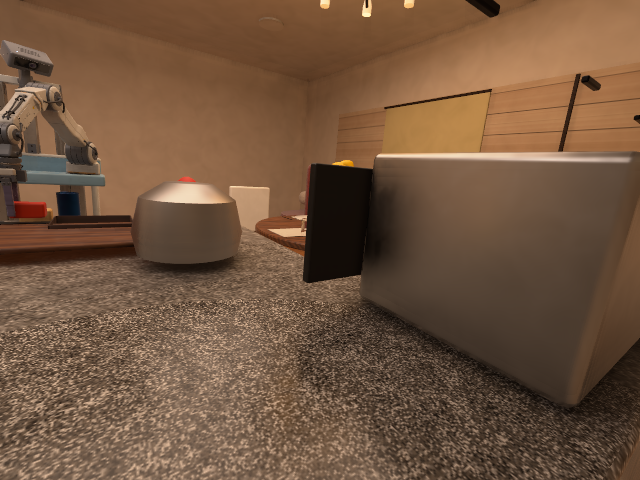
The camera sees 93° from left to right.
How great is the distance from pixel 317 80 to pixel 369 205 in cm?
701.7

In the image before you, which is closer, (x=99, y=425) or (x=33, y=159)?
(x=99, y=425)

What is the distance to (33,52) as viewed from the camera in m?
1.341

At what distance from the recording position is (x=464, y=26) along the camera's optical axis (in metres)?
4.001

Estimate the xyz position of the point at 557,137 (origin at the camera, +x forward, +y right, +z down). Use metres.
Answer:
(3.207, 2.488, -1.074)

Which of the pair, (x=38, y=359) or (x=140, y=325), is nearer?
(x=38, y=359)

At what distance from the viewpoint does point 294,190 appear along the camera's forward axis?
7.429 metres

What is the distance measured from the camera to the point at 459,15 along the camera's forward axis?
376.1 centimetres

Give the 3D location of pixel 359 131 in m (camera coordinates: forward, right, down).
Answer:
(5.644, 0.728, -2.000)

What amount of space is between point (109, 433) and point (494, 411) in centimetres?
41.3

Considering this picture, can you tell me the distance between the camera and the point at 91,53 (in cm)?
482.1

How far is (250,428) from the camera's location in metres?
0.310

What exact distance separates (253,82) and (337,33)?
2.455m

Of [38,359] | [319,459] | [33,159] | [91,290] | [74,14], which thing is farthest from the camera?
[74,14]

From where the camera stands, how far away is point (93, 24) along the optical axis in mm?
4761

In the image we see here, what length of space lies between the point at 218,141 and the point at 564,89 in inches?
216.62

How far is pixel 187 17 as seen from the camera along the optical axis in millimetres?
4384

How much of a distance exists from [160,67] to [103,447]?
655.9cm

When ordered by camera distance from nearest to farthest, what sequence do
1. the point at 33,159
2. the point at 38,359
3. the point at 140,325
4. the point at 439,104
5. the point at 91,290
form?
1. the point at 38,359
2. the point at 140,325
3. the point at 91,290
4. the point at 33,159
5. the point at 439,104

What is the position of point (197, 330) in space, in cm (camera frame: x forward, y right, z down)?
(48.4, -19.4, 14.3)

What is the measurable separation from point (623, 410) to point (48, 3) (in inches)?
265.52

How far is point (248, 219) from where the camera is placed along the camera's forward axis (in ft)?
10.636
